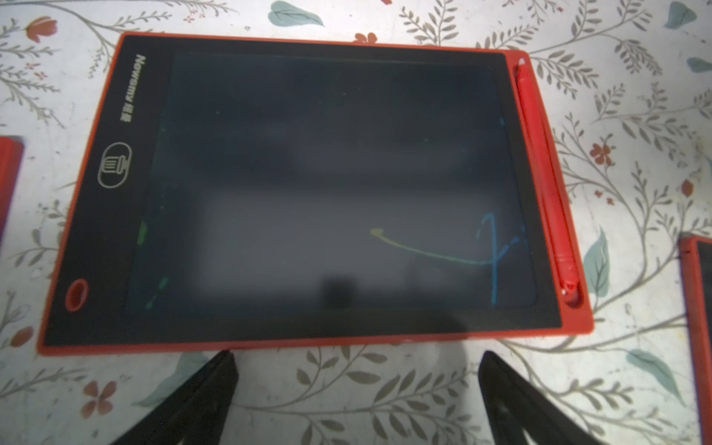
Compute the lateral displacement of the stylus located at (x=564, y=260) from the center of the fingertips. Answer: right by 96 millimeters
Would the stylus located at (x=564, y=260) remain out ahead of the end effector after it moves 20 millimeters forward? Write 1 for yes and 0 for no. Answer: 1
Which vertical way does the arm shift, in its camera's picture, to aim straight at the stylus located at (x=564, y=260)? Answer: up
